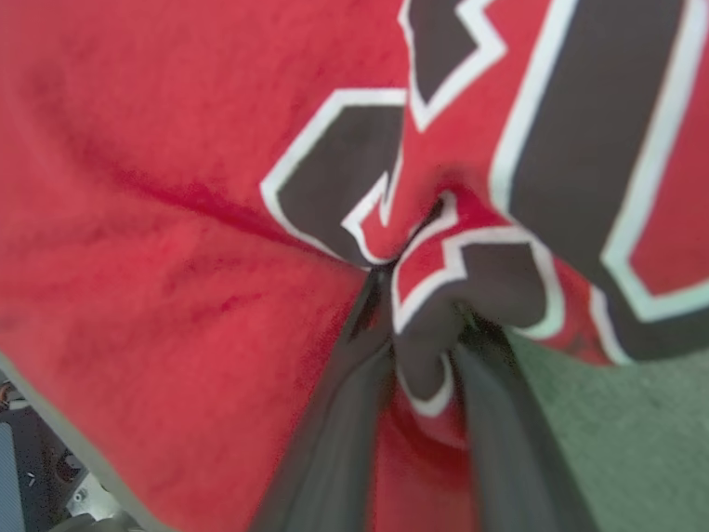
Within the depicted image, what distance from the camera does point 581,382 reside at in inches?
3.64

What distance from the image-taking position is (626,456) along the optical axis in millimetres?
92

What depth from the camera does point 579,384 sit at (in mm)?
93

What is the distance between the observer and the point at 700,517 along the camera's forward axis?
0.290 feet

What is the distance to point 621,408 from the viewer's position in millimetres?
91

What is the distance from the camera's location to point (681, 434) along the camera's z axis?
0.087 metres
